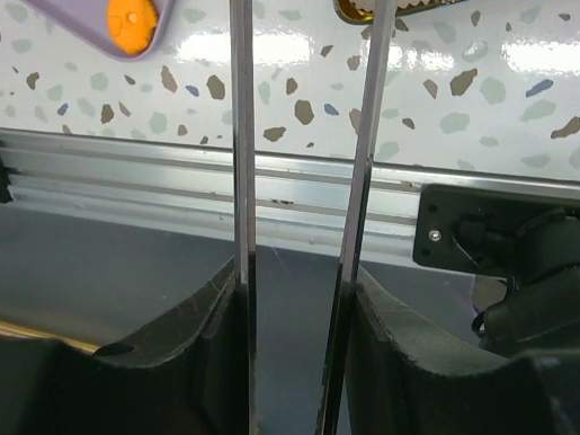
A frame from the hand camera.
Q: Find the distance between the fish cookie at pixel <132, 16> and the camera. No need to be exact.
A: 31 cm.
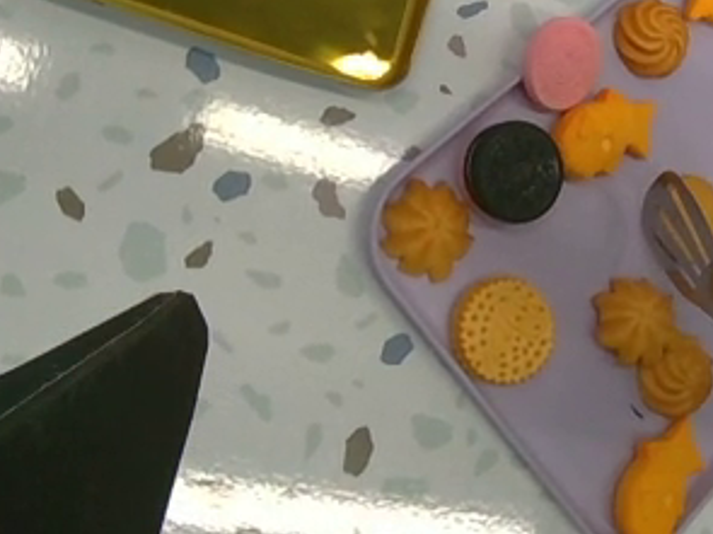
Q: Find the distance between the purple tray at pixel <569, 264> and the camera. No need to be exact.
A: 44 cm.
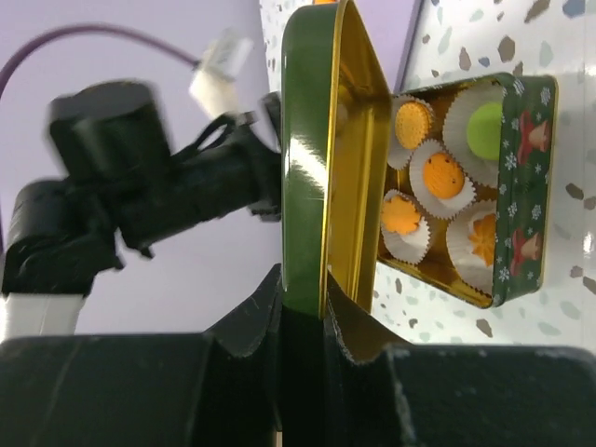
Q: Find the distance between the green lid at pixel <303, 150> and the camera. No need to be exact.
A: 10 cm.
